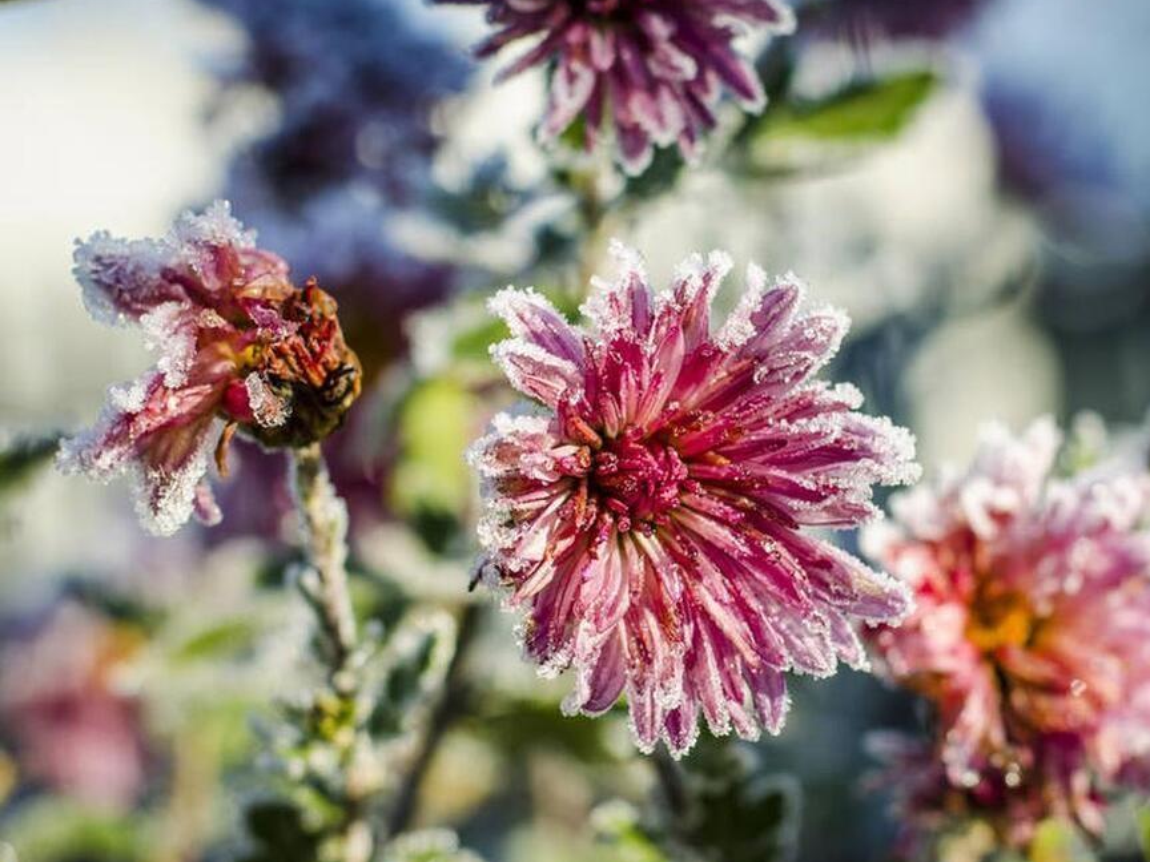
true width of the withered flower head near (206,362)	3.1 cm
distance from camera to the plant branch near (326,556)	24.3 cm
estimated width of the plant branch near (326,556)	0.4 cm
